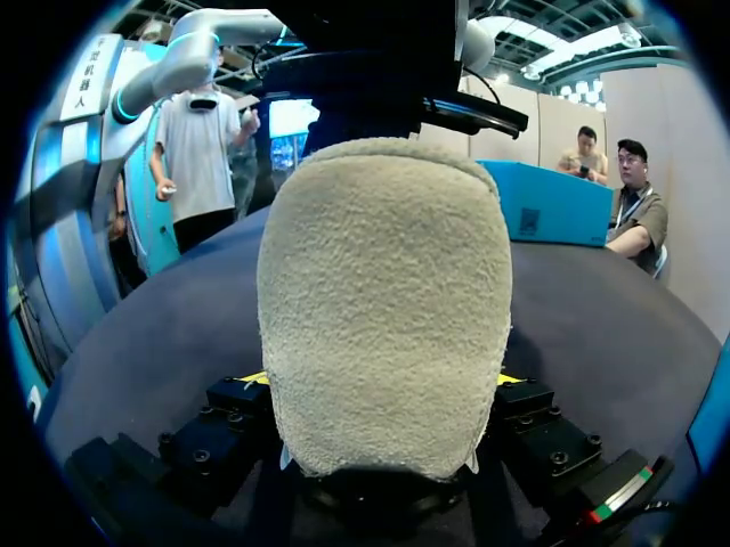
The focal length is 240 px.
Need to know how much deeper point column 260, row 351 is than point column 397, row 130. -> About 0.066 metres.
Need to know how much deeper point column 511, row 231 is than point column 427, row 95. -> About 0.305 metres.
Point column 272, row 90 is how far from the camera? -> About 0.087 metres.
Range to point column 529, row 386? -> About 0.070 metres.
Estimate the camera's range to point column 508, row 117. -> About 0.071 metres.
